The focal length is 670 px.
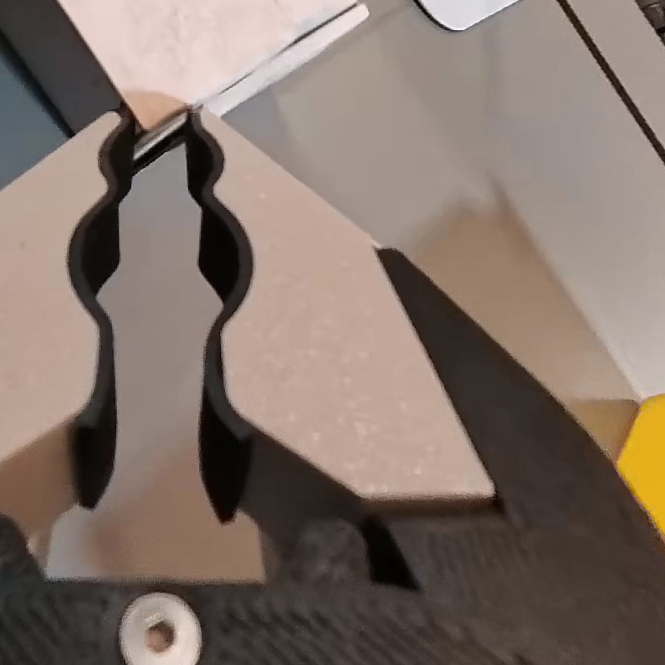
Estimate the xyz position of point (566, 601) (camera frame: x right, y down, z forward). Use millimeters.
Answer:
(18, 21, 69)

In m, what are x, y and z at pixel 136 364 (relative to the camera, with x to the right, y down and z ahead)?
(-0.059, 0.010, 0.201)

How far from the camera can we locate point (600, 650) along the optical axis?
0.219 feet

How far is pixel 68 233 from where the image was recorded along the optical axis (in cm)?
8.9

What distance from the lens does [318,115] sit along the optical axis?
291 millimetres

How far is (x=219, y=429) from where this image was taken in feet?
0.252

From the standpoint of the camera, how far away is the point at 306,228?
9.9 cm

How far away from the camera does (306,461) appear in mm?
72

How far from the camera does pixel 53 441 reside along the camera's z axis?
6.8 cm

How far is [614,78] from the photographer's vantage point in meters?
0.559

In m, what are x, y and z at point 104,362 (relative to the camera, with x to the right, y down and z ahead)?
(-0.026, 0.004, 0.076)

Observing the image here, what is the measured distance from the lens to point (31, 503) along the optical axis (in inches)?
2.72
